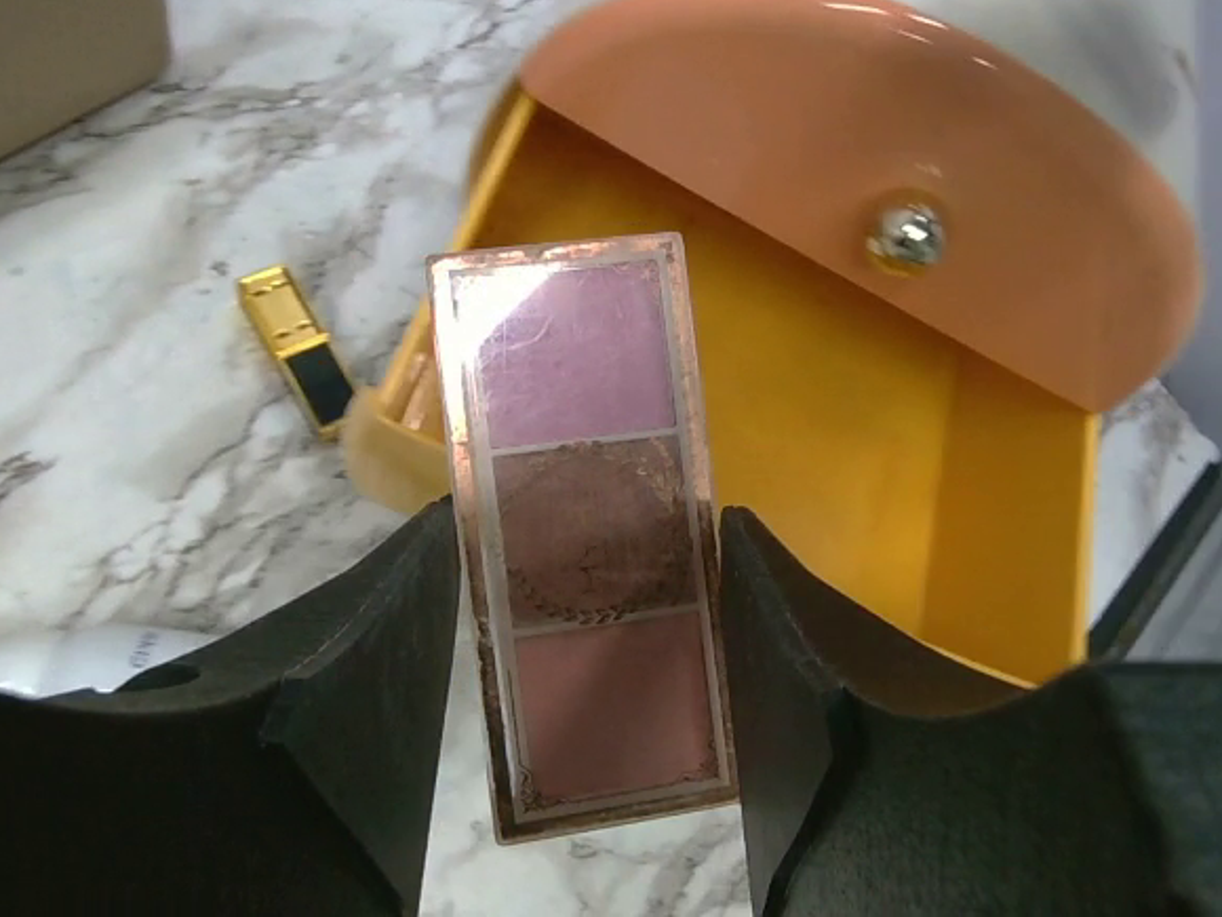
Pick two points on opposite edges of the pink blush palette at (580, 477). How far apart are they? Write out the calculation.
Actual size ≈ 10.3 cm
Edge pixels: (553, 245), (622, 821)
Size in the image = √((622 - 553)² + (821 - 245)²) = 580 px
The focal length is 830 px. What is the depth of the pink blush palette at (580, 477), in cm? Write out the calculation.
Depth = focal length · actual size / size in the image = 830 · 10.3 / 580 = 14.7 cm
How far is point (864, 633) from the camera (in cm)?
8.8
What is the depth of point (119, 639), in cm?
30.5
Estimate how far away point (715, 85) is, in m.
0.205
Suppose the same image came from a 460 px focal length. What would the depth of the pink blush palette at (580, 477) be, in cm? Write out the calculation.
Depth = focal length · actual size / size in the image = 460 · 10.3 / 580 = 8.2 cm
